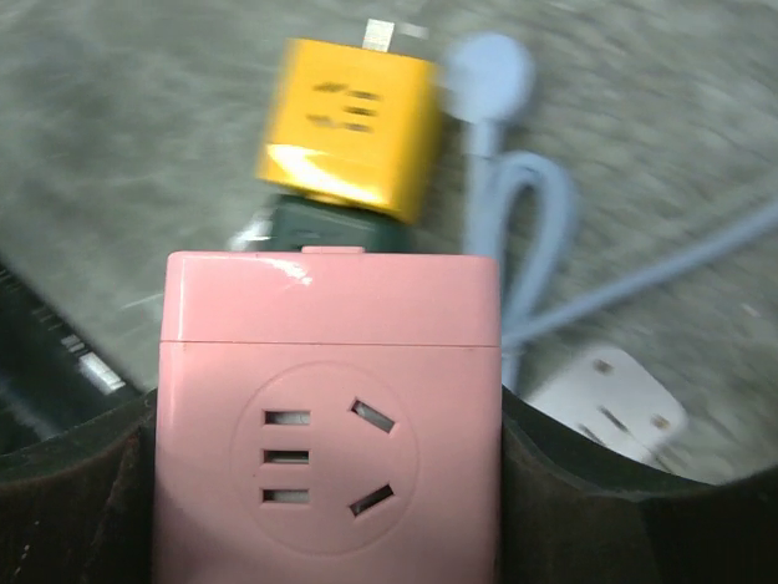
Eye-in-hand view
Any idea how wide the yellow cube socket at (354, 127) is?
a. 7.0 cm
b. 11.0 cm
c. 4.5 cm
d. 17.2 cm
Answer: a.
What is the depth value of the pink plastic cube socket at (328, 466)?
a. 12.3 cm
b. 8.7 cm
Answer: b.
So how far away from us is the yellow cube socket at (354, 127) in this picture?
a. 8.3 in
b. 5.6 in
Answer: a.
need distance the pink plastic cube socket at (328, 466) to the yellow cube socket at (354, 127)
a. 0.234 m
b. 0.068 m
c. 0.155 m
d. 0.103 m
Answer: c.
